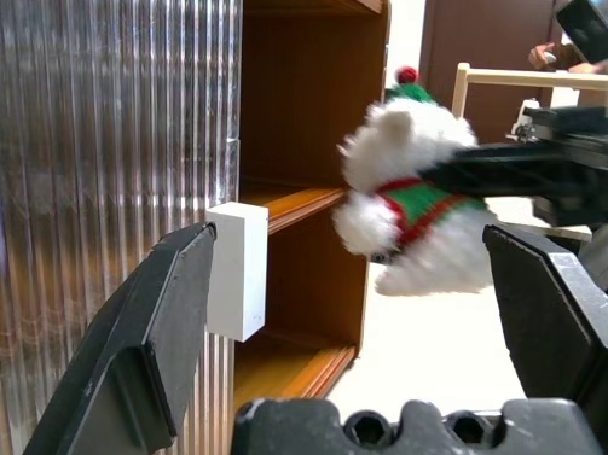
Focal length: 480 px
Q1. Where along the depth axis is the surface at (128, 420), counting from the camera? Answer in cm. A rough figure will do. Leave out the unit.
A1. 7

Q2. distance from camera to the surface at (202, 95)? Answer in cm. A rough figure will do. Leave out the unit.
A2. 25

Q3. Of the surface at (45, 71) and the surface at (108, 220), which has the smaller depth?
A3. surface at (45, 71)

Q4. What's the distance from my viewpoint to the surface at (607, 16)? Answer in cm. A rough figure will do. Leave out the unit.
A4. 21

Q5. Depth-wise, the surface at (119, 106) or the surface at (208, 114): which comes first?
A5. surface at (119, 106)

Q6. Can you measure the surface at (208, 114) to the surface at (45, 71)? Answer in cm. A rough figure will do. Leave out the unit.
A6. 9

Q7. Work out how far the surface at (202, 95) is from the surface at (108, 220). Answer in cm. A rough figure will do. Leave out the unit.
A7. 9

